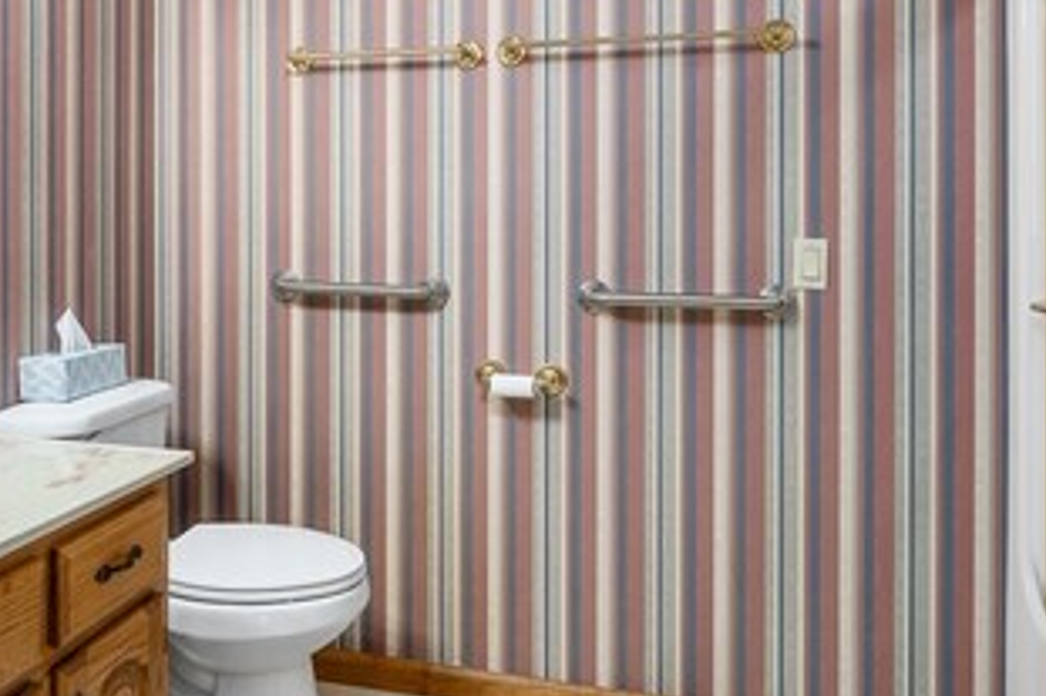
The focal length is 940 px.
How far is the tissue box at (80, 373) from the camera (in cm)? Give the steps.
Edge pixels: (18, 383), (127, 366)
Actual size ≈ 23.1 cm
Apparent size = √((127 - 18)² + (383 - 366)²) = 110 px
Distance = focal length · actual size / apparent size = 940 · 23.1 / 110 = 197.4 cm
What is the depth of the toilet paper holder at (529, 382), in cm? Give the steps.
Edge pixels: (475, 379), (571, 384)
Actual size ≈ 22.1 cm
Apparent size = √((571 - 475)² + (384 - 379)²) = 96 px
Distance = focal length · actual size / apparent size = 940 · 22.1 / 96 = 216.4 cm
